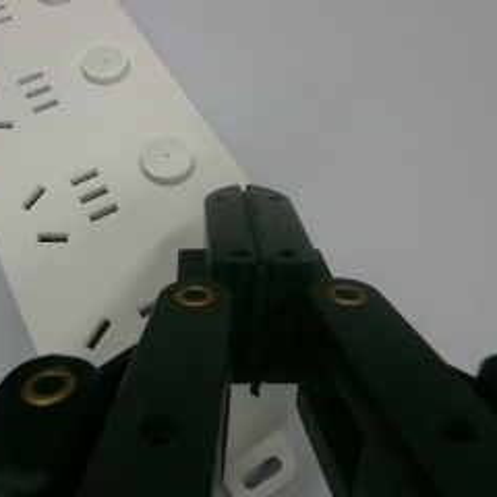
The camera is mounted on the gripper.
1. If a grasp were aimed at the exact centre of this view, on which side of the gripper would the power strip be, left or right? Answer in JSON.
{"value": "left"}
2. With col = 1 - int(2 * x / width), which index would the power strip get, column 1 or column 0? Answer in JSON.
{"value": "column 1"}
